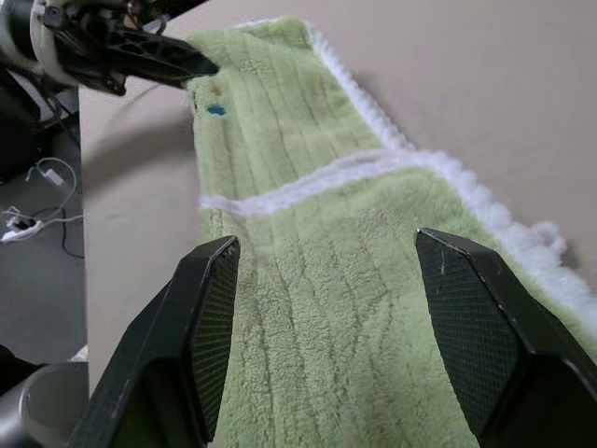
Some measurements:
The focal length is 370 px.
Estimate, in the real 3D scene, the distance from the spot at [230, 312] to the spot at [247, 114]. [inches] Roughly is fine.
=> About 7 inches, straight-line.
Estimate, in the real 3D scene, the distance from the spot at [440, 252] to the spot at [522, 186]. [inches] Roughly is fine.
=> About 4 inches, straight-line.
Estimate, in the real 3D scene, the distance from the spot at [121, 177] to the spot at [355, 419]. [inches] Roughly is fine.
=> About 10 inches, straight-line.
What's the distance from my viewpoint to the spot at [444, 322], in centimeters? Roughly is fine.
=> Looks like 8 centimeters.
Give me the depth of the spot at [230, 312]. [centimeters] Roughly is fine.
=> Its depth is about 9 centimeters.
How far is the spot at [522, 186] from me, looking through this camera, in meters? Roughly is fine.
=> The spot at [522, 186] sits about 0.15 meters away.
